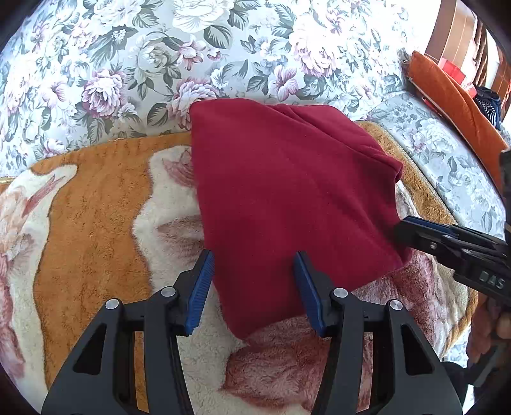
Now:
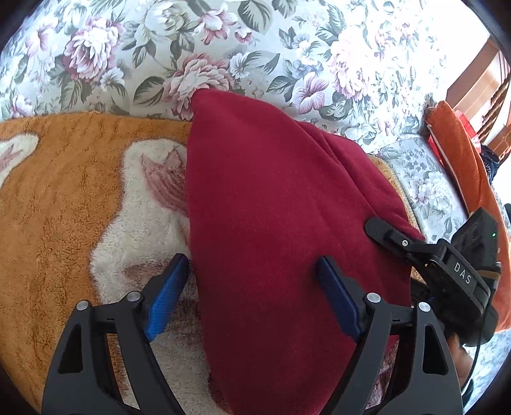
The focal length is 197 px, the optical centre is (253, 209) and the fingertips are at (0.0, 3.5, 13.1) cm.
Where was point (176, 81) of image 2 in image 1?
[175, 102]
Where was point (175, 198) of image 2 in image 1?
[190, 179]
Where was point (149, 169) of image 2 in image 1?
[169, 166]
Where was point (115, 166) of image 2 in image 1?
[143, 169]
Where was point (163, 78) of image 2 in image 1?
[165, 102]
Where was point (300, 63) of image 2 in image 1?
[266, 61]
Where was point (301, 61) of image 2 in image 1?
[267, 59]
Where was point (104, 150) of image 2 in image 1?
[133, 162]
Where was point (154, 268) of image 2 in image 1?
[179, 223]
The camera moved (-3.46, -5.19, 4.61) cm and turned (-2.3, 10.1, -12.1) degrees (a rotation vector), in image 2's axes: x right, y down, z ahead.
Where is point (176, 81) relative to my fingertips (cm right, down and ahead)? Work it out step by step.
Same point in image 1: (175, 102)
Lens distortion: too large to triangulate
Depth ≈ 18.0 cm
Right of the camera ≈ -8.9 cm
Down from the camera ≈ -14.8 cm
Offset = (right, down, depth) - fingertips = (-8.9, -14.8, 18.0) - (0.0, 3.5, 13.1) = (-8.9, -18.3, 4.9) cm
Would closing now pinch that exact spot? no
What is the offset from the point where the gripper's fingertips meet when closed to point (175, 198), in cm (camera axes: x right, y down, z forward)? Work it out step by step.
Same point in image 1: (190, 179)
Lens distortion: small
Without the rotation = (190, 179) rotated by (2.3, -10.1, 12.1) degrees = (158, 151)
Parallax in y = 151 - 198 = -47 px
Pixels from centre = 151 - 209 = -58 px
Depth = (focal length · move down - pixels from centre · move ahead) / parallax = (197 · (-5.19) - (-58) · 4.61) / (-47) = (-1022.43 - (-267.38)) / (-47) = -755.05 / (-47) = 16.1 cm
Right of the camera ≈ -6.6 cm
Down from the camera ≈ -1.0 cm
Offset = (right, down, depth) - fingertips = (-6.6, -1.0, 16.1) - (0.0, 3.5, 13.1) = (-6.6, -4.5, 3.0) cm
Would closing now pinch that exact spot? no
